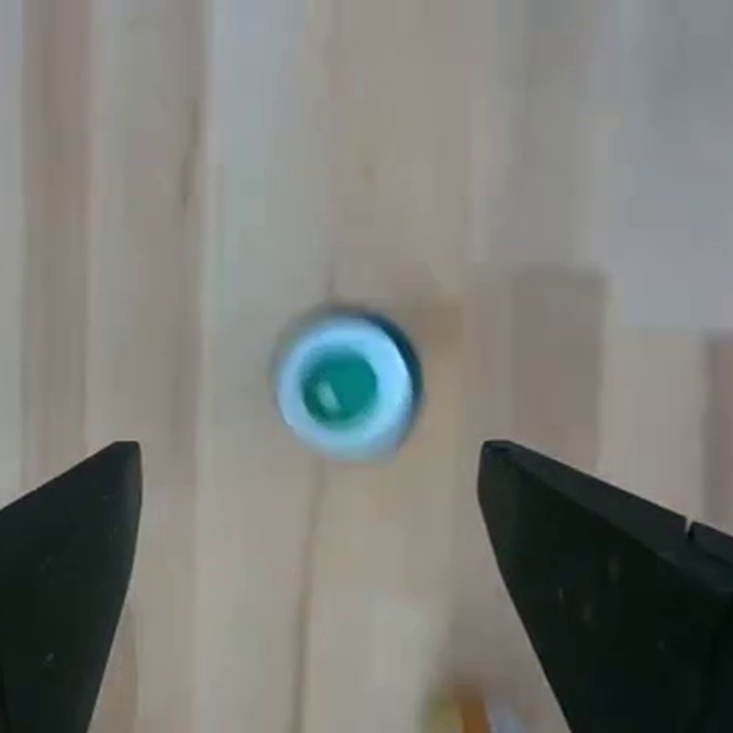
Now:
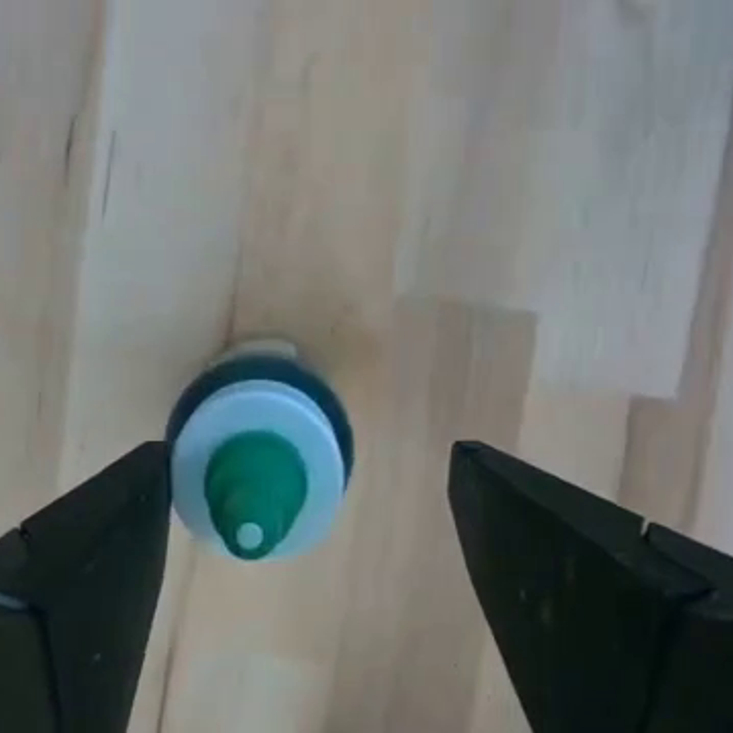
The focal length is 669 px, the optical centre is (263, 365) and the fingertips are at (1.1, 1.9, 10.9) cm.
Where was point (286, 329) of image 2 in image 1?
[377, 306]
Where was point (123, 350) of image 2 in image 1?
[242, 335]
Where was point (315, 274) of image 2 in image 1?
[398, 256]
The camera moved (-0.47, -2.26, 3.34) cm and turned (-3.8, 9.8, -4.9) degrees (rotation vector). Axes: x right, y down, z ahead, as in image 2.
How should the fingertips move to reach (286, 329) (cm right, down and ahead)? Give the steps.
Match in image 1: (377, 306)
Lens distortion: small
Corrected for the turn = (377, 306) rotated by (3.8, -9.8, 4.9) degrees = (268, 267)
Disparity in y = 267 - 329 = -62 px
Pixels from centre = 267 - 365 = -98 px
Depth = (focal length * move down - pixels from centre * move ahead) / disparity = (669 * (-2.26) - (-98) * 3.34) / (-62) = (-1511.94 - (-327.32)) / (-62) = -1184.62 / (-62) = 19.1 cm
Right of the camera = (x - centre x) * depth / focal length = (286 - 263) * 19.1 / 669 = 0.7 cm
Down from the camera = (y - centre y) * depth / focal length = (329 - 365) * 19.1 / 669 = -1.0 cm
Offset = (right, down, depth) - fingertips = (0.7, -1.0, 19.1) - (1.1, 1.9, 10.9) = (-0.4, -2.9, 8.2) cm
Would closing now pinch that exact spot? no
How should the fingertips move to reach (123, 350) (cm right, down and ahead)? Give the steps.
Match in image 1: (242, 335)
Lens distortion: small
Corrected for the turn = (242, 335) rotated by (3.8, -9.8, 4.9) degrees = (130, 283)
Disparity in y = 283 - 350 = -67 px
Pixels from centre = 283 - 365 = -82 px
Depth = (focal length * move down - pixels from centre * move ahead) / disparity = (669 * (-2.26) - (-82) * 3.34) / (-67) = (-1511.94 - (-273.88)) / (-67) = -1238.06 / (-67) = 18.5 cm
Right of the camera = (x - centre x) * depth / focal length = (123 - 263) * 18.5 / 669 = -3.9 cm
Down from the camera = (y - centre y) * depth / focal length = (350 - 365) * 18.5 / 669 = -0.4 cm
Offset = (right, down, depth) - fingertips = (-3.9, -0.4, 18.5) - (1.1, 1.9, 10.9) = (-5.0, -2.3, 7.6) cm
Would closing now pinch that exact spot? no
